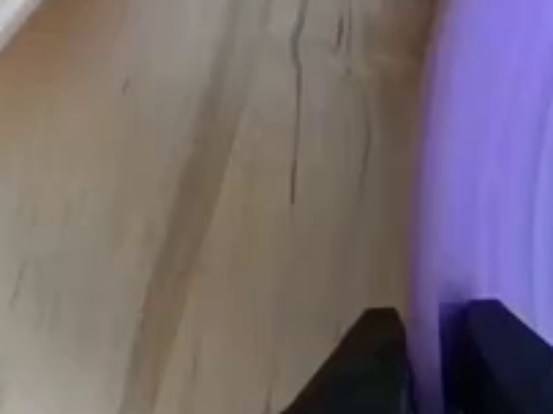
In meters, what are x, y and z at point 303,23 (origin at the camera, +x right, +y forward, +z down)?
(0.004, 0.132, -0.028)

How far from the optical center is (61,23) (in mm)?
130

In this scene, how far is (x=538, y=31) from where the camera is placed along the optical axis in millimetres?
119

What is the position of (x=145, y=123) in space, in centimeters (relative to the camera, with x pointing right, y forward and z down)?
(-1.9, 13.1, -1.2)

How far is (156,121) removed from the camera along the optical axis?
13.1 cm

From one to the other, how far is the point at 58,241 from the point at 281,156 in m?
0.035

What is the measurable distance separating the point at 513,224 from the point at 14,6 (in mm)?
70

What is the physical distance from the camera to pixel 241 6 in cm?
13.1

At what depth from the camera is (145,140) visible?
0.131m

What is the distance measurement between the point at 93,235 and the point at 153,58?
0.090ft

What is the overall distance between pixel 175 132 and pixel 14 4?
0.100ft

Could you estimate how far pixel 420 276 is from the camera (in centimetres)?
11.5

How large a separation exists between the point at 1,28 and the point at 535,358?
0.073 metres

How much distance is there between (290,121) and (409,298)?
3.4 cm

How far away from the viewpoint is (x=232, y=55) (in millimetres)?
132

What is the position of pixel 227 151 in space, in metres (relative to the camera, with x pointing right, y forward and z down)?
(-0.007, 0.132, -0.008)

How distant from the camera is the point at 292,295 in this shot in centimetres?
13.3

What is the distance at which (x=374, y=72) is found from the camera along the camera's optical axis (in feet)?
0.436
